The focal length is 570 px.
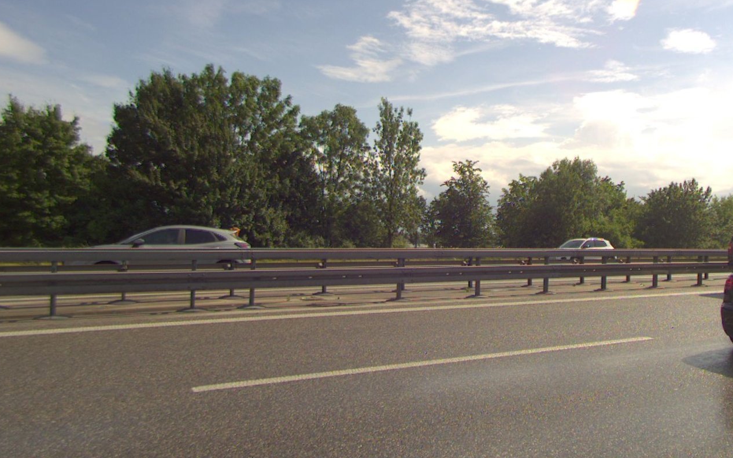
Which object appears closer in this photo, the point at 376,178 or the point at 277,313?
the point at 277,313

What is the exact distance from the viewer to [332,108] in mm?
39739

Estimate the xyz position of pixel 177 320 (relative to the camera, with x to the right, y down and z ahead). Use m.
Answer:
(-2.75, 1.29, 8.81)

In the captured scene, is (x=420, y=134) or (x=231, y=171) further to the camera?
(x=420, y=134)

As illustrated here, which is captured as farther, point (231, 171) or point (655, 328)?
point (231, 171)

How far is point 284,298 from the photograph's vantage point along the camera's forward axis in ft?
38.4

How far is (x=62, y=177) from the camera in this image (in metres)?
32.0

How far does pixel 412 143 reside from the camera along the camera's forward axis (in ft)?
134

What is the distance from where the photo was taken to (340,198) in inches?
1488

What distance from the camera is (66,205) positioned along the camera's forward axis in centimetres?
3296

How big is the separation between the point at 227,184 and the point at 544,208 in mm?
25851

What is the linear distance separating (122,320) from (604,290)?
9.93m

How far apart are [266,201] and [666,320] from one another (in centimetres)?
3393

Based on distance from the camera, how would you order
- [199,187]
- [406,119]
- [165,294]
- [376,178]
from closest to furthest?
[165,294]
[199,187]
[406,119]
[376,178]

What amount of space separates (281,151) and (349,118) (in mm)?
5239

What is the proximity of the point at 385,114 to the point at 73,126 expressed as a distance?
18960mm

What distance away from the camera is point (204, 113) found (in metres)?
39.1

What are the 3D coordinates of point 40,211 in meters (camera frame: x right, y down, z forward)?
(-16.69, -0.88, 31.90)

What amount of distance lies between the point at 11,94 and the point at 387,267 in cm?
2840

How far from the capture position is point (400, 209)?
39.6 metres

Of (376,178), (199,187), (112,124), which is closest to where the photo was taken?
(199,187)

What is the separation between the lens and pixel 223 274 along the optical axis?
10.3 m

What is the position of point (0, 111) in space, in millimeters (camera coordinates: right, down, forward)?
(-18181, -5684, 31145)
